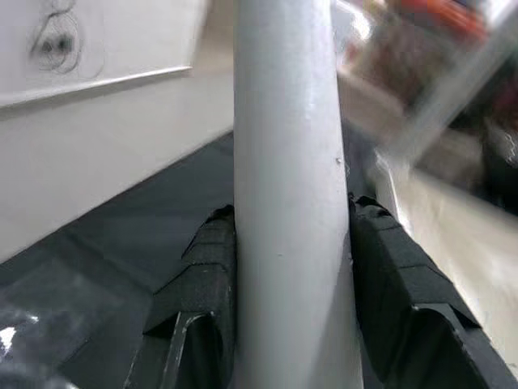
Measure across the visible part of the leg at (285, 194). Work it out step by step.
Actual size ≈ 3.0 cm
Endpoints: (234, 194), (346, 194)
Size in the image = 346 - 234 = 112 px
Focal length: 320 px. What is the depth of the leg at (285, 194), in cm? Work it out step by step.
Depth = focal length × actual size / size in the image = 320 × 3.0 / 112 = 8.6 cm
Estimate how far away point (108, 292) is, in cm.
22.6
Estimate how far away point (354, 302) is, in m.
0.079
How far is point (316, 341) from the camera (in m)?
0.072
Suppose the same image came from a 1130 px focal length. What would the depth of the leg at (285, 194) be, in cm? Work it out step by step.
Depth = focal length × actual size / size in the image = 1130 × 3.0 / 112 = 30.3 cm
